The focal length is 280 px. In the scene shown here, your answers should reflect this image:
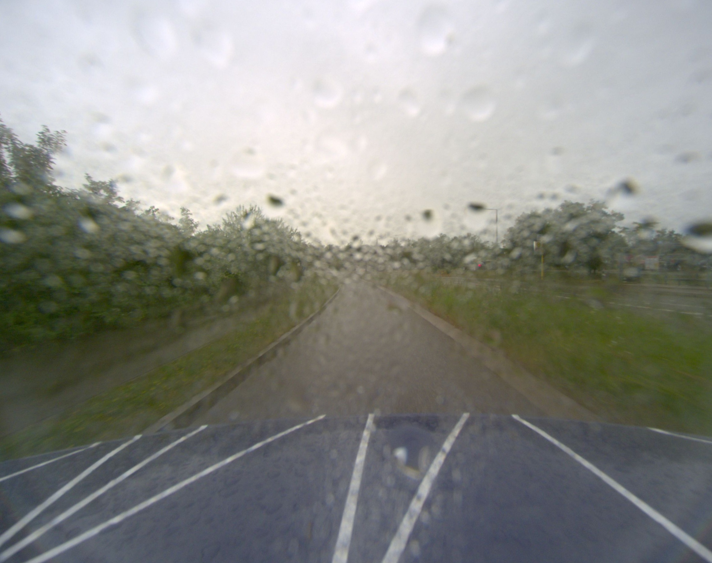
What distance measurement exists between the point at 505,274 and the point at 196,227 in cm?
3238

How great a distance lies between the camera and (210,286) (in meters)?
14.5

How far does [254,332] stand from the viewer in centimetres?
721

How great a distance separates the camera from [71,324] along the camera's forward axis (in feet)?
23.1

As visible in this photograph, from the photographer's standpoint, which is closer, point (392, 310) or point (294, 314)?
point (294, 314)

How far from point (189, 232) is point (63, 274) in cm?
1440

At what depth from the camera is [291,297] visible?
12458 mm

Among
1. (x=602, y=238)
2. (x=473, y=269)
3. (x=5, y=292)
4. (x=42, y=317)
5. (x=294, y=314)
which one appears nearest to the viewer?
(x=5, y=292)

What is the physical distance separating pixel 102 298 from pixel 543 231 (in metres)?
34.1

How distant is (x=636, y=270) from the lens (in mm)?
17247

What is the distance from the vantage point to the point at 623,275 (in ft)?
56.5

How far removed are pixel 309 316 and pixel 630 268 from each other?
2084cm

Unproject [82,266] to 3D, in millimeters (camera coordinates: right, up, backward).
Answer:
(-6782, 389, -7415)

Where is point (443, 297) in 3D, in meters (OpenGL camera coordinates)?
(3.68, -0.66, -11.45)

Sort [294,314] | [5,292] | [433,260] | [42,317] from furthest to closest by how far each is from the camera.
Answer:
[433,260] → [294,314] → [42,317] → [5,292]

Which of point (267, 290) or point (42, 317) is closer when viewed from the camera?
point (42, 317)

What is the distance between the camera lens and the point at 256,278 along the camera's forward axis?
84.7 ft

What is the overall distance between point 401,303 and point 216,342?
935 centimetres

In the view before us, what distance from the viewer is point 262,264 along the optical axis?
26.0 metres

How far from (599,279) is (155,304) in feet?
92.0

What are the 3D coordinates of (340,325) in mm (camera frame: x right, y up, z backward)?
(-445, -1403, -9014)

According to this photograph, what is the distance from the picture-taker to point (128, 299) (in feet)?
29.2

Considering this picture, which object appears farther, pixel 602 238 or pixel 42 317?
pixel 602 238
